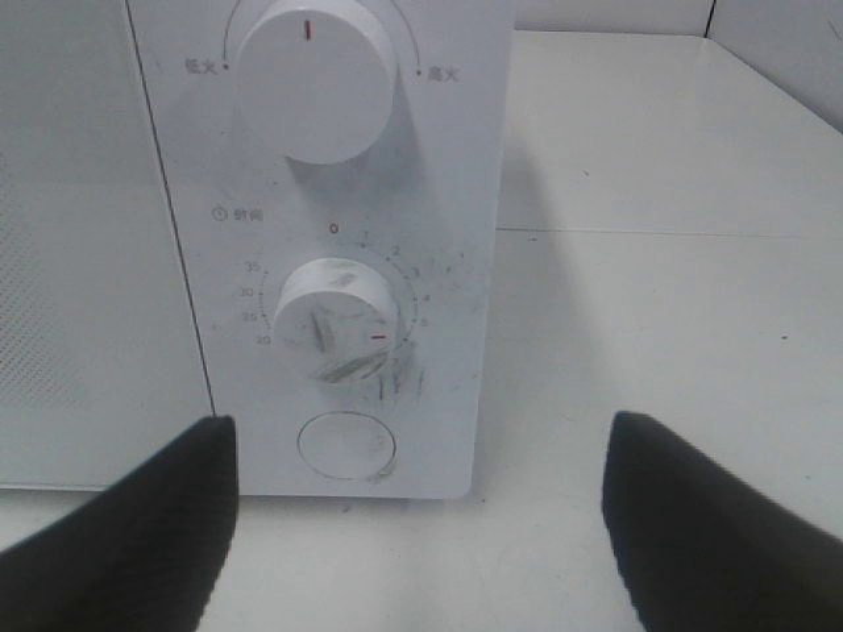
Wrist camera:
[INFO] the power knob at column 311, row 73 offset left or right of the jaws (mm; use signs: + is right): -24
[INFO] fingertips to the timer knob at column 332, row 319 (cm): 8
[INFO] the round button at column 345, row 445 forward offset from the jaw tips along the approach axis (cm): 10
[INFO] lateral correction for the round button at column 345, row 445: left
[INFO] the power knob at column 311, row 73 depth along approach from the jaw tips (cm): 6
